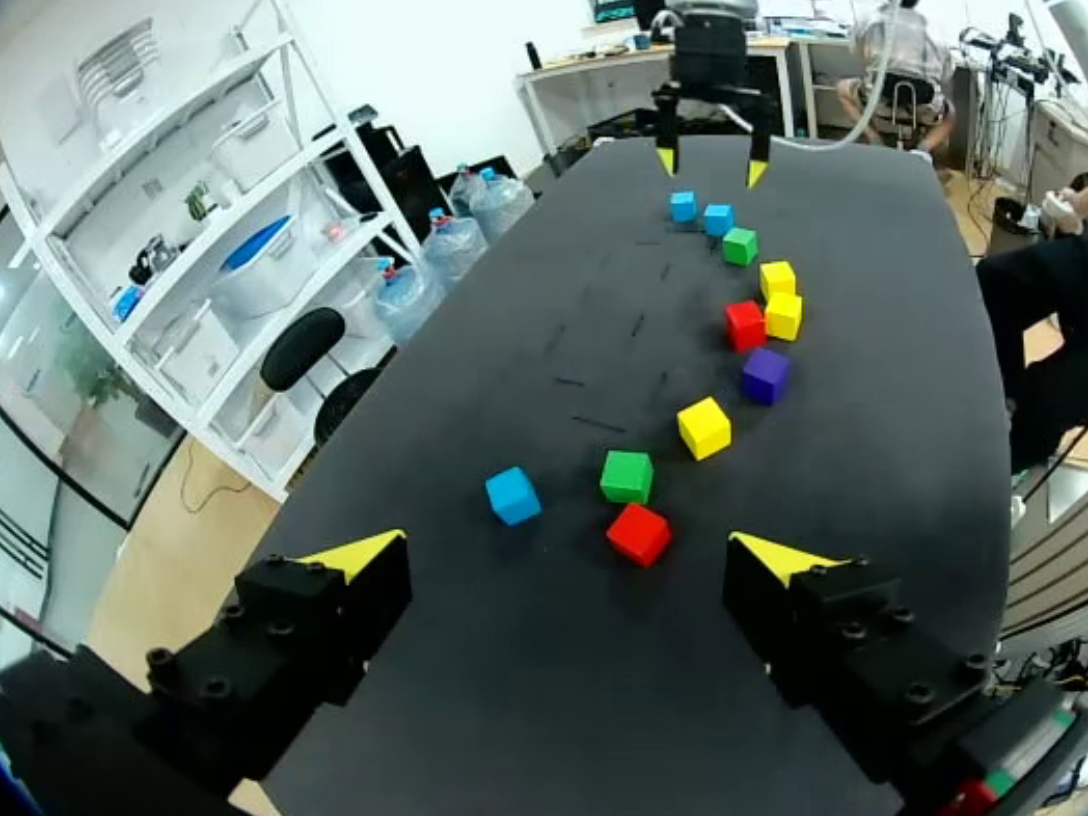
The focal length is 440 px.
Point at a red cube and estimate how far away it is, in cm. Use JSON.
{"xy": [638, 534], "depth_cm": 27.1}
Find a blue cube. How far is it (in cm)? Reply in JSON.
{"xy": [513, 499], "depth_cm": 31.9}
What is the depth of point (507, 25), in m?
2.36
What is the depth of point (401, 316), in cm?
153.3
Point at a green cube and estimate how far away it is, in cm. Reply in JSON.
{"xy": [630, 472], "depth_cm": 30.6}
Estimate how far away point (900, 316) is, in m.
0.34
